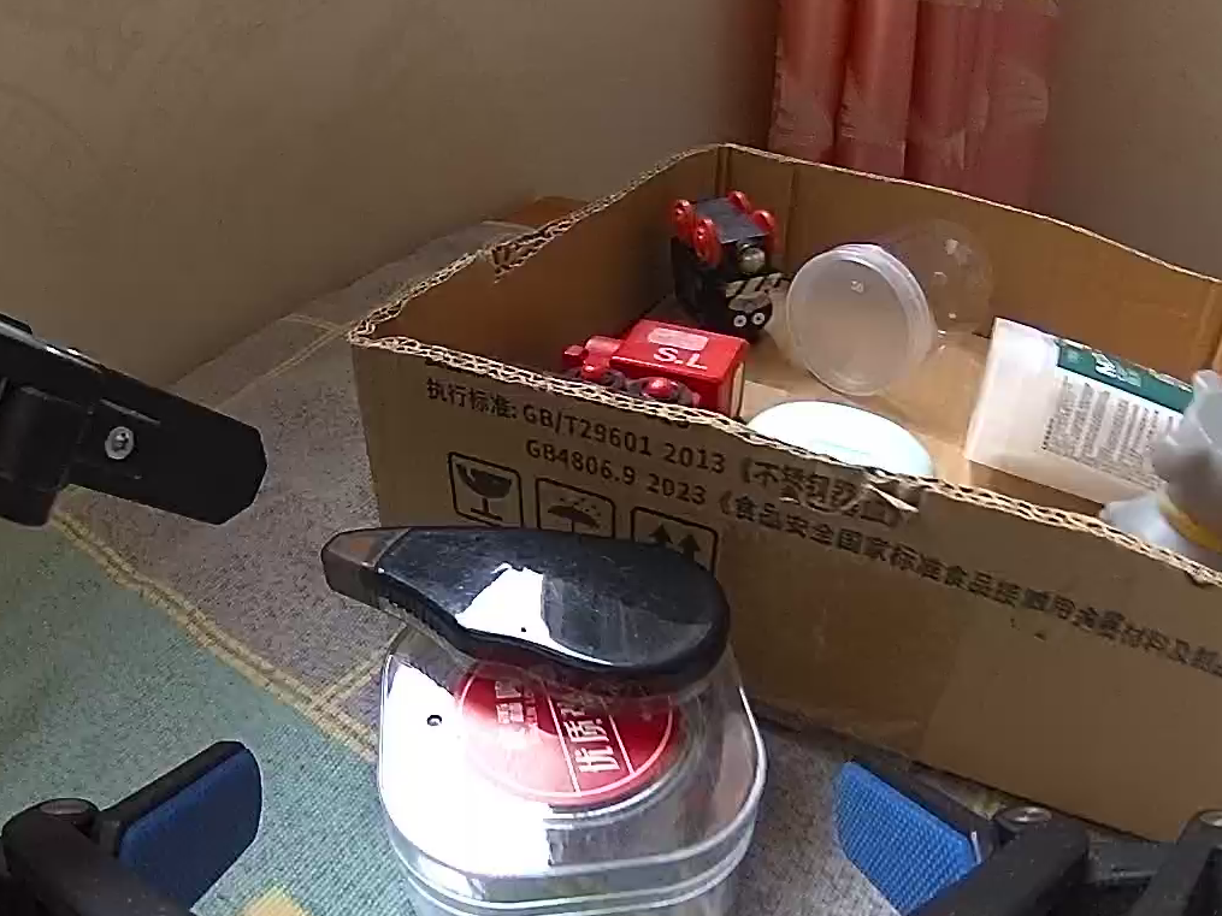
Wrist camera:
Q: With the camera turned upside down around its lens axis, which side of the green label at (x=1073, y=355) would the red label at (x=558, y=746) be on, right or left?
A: right
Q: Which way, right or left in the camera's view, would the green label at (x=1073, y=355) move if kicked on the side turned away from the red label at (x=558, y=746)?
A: left
